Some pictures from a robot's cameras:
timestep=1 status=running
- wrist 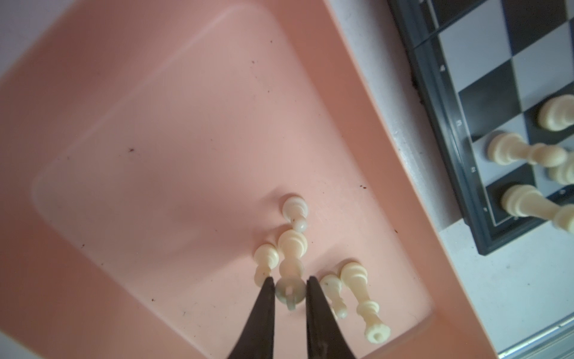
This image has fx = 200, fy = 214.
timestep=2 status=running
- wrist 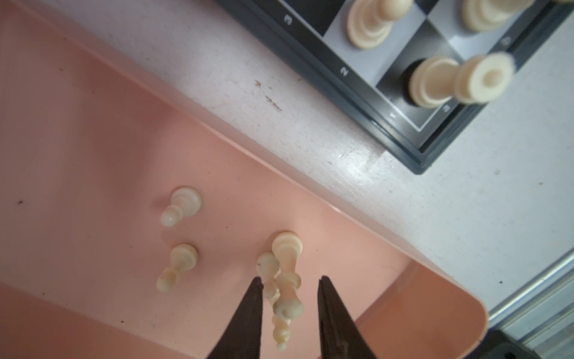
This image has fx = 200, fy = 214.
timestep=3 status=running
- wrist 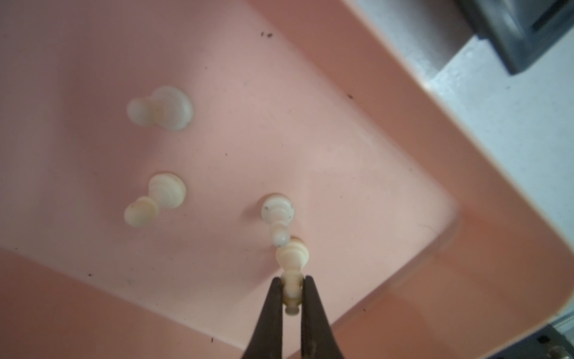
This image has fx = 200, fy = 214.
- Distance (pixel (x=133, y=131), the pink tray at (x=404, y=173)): 12.3 centimetres
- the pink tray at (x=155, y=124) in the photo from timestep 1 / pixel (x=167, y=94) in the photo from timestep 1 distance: 1.6 centimetres
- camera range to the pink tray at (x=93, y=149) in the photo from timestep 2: 10.5 centimetres
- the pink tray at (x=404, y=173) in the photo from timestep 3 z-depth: 9.6 centimetres
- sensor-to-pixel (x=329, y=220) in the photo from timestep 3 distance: 10.6 centimetres
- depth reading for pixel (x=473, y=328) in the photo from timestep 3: 9.1 centimetres
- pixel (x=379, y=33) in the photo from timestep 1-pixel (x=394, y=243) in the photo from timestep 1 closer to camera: Pixel (x=379, y=33) in the photo from timestep 1
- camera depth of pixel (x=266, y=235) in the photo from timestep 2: 12.4 centimetres
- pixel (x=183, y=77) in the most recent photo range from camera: 7.9 centimetres
